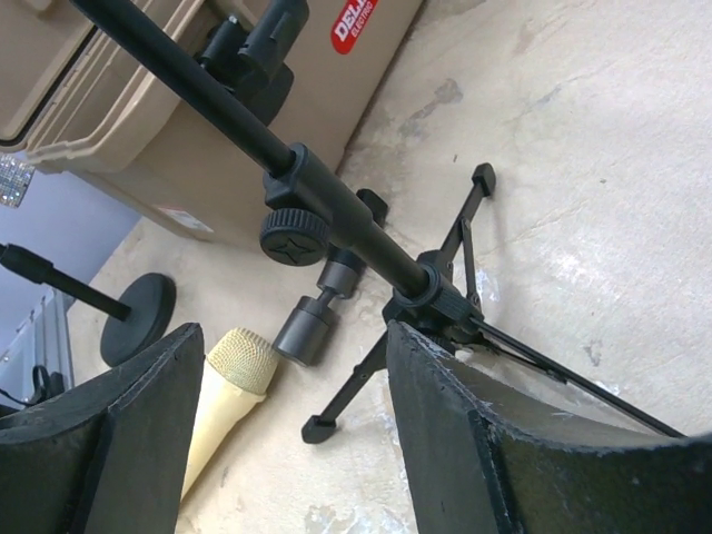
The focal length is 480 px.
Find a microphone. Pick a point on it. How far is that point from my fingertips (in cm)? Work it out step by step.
Where the fingertips would meet: pixel (289, 359), depth ≈ 14.8 cm
Microphone: pixel (243, 356), depth ≈ 31.4 cm
Forward = object depth - fingertip depth = 31.4 - 14.8 = 16.6 cm
Right of the fingertips ≈ -3.2 cm
Down from the fingertips ≈ 2.8 cm
Straight-line distance = sqrt(forward^2 + right^2 + down^2) = sqrt(16.6^2 + (-3.2)^2 + 2.8^2) = 17.1 cm
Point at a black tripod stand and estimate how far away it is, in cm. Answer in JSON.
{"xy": [317, 217], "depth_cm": 14.9}
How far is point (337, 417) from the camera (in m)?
0.273
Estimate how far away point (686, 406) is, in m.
0.184
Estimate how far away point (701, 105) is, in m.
0.237
